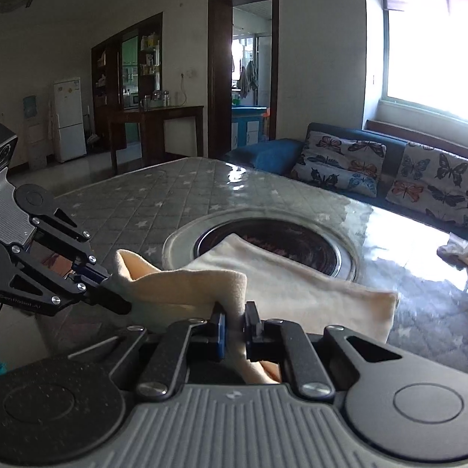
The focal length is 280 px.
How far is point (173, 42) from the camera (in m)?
2.62
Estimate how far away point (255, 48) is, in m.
3.63
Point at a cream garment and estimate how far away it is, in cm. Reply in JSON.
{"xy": [286, 290], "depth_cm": 36.0}
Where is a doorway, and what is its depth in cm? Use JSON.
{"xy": [243, 16], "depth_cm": 310.6}
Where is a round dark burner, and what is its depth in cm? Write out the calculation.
Location: (297, 242)
Edges: (203, 234), (336, 251)
Size in the image = √((336 − 203)² + (251 − 234)²) = 134 px
Real size ≈ 23.8 cm
Depth = focal length × real size / size in the image = 280 × 23.8 / 134 = 49.7 cm
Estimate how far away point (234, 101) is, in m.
3.63
